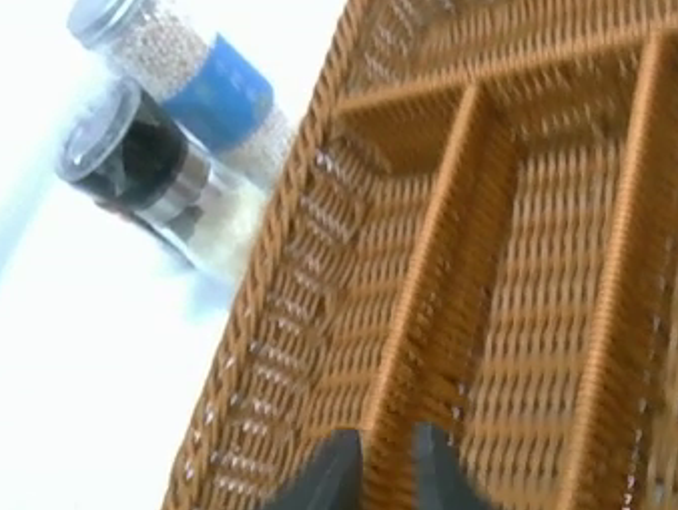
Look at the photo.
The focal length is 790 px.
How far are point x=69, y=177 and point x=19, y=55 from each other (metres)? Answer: 0.471 m
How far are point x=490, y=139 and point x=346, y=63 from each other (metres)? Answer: 0.115 m
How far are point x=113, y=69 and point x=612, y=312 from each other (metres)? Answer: 0.331 m
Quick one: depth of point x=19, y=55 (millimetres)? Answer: 820 mm
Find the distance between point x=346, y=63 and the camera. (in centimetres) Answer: 44.0 cm
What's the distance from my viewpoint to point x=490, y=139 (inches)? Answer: 14.1 in
